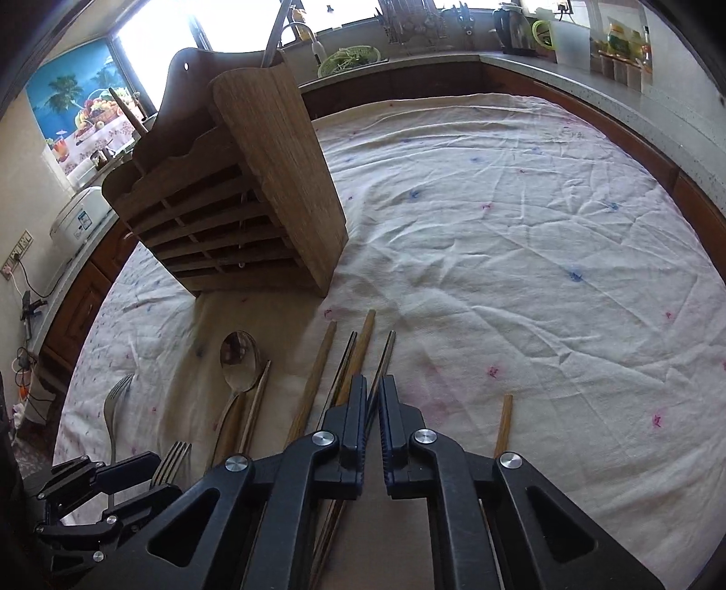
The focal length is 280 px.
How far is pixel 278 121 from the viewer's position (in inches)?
4.30

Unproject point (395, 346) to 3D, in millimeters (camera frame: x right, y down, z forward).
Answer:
(13, 18, 139)

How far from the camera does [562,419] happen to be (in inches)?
3.67

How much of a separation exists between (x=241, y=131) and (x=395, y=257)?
0.117m

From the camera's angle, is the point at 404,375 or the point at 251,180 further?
the point at 404,375

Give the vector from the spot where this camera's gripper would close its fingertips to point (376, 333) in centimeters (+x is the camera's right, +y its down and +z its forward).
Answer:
(0.3, -2.5, 1.7)

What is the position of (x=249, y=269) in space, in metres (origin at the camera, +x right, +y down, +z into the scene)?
(-0.077, -0.027, 0.167)

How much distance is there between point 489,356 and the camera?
12.2 centimetres

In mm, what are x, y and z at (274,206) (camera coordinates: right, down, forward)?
(-45, -50, 120)

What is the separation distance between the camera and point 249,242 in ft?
0.476

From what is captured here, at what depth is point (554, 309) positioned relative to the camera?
0.123 metres

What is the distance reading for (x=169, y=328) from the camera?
0.204m

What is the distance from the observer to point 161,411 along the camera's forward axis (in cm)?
15.3

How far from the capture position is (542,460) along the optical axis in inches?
3.43

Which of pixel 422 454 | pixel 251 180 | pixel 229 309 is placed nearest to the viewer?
pixel 422 454

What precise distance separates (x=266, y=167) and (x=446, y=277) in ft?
0.367

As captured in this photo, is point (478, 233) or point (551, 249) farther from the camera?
point (478, 233)

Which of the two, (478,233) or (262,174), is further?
(478,233)

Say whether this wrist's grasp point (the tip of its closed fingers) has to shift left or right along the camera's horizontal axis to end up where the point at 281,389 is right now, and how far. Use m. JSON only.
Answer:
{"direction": "left", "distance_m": 0.049}

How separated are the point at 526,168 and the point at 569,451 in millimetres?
229

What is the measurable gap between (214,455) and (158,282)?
0.240 m

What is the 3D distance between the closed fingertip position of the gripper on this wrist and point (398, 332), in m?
0.032

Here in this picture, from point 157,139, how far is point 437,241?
0.188m

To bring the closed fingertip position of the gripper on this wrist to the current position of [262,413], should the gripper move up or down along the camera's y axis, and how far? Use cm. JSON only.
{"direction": "down", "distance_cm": 1.8}

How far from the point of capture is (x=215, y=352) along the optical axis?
6.68 inches

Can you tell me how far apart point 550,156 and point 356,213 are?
0.206 metres

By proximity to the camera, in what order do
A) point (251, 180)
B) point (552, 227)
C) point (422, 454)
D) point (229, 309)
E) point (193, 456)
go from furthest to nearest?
point (229, 309) → point (552, 227) → point (193, 456) → point (251, 180) → point (422, 454)
